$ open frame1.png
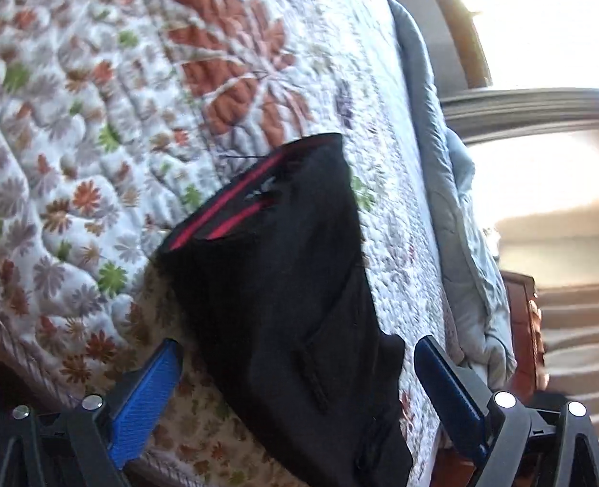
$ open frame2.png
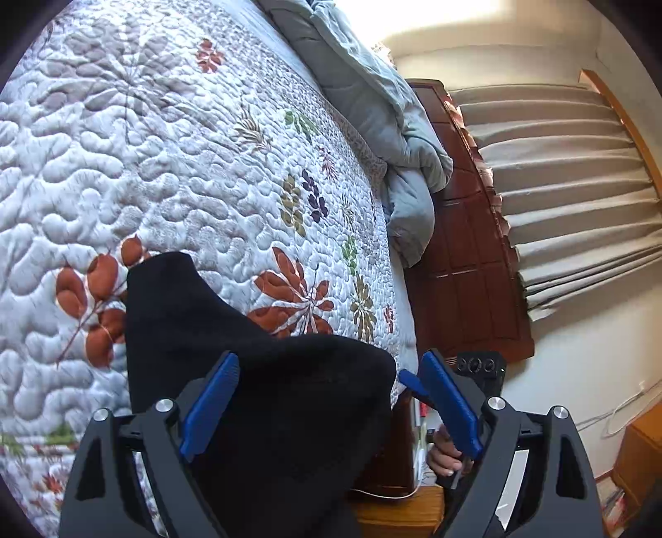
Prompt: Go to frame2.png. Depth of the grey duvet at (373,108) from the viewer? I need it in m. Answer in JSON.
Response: {"value_m": 0.634}

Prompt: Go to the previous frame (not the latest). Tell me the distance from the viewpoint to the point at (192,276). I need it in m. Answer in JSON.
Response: {"value_m": 0.126}

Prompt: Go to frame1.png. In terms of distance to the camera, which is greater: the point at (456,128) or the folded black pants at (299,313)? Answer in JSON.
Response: {"value": "point at (456,128)"}

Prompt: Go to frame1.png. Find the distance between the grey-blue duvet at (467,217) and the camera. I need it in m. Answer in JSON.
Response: {"value_m": 1.059}

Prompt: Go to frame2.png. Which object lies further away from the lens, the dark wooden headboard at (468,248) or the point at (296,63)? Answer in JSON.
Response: {"value": "dark wooden headboard at (468,248)"}

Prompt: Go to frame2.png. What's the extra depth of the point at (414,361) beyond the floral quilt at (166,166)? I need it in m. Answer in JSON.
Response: {"value_m": 0.777}

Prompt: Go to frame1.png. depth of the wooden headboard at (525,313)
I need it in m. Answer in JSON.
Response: {"value_m": 1.466}

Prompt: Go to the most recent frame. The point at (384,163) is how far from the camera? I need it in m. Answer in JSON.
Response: {"value_m": 0.761}

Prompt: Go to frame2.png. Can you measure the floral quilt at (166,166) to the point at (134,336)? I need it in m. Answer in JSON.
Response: {"value_m": 0.129}

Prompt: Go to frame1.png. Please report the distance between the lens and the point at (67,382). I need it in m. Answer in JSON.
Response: {"value_m": 0.084}

